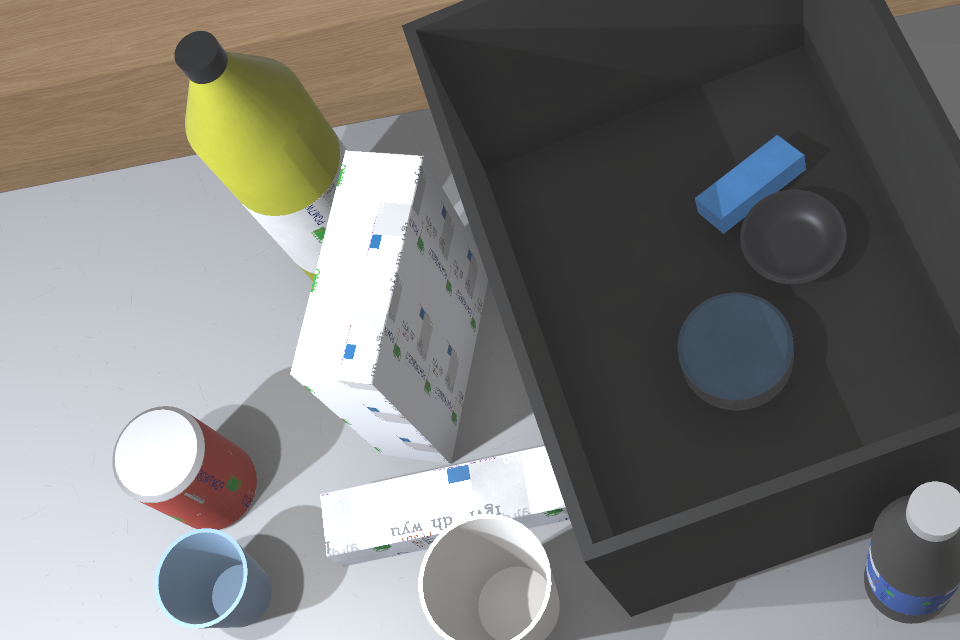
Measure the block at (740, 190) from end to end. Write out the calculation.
True size ≈ 9.0 cm
Edges: (705, 218), (795, 148)
Apparent size = sqrt((795 - 705)^2 + (218 - 148)^2) = 114 px
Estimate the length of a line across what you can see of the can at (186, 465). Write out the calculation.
True size ≈ 7.1 cm
Edges: (163, 512), (206, 426)
Apparent size = sqrt((206 - 163)^2 + (512 - 426)^2) = 96 px
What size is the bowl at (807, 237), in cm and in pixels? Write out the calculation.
True size ≈ 7.9 cm
Edges: (740, 237), (845, 237)
Apparent size = 845 - 740 = 105 px
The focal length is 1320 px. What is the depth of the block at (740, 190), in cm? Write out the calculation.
Depth = focal length * true size / apparent size = 1320 * 9.0 / 114 = 104.2 cm
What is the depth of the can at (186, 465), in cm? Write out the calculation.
Depth = focal length * true size / apparent size = 1320 * 7.1 / 96 = 97.6 cm
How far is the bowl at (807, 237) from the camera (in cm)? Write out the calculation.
Depth = focal length * true size / apparent size = 1320 * 7.9 / 105 = 99.3 cm
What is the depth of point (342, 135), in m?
1.169
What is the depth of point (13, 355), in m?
1.167
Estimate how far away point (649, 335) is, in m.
1.034
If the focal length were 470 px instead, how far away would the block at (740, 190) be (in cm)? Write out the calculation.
Depth = focal length * true size / apparent size = 470 * 9.0 / 114 = 37.1 cm
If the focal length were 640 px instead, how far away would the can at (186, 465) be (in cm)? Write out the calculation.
Depth = focal length * true size / apparent size = 640 * 7.1 / 96 = 47.3 cm
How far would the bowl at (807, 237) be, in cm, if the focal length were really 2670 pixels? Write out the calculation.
Depth = focal length * true size / apparent size = 2670 * 7.9 / 105 = 200.9 cm
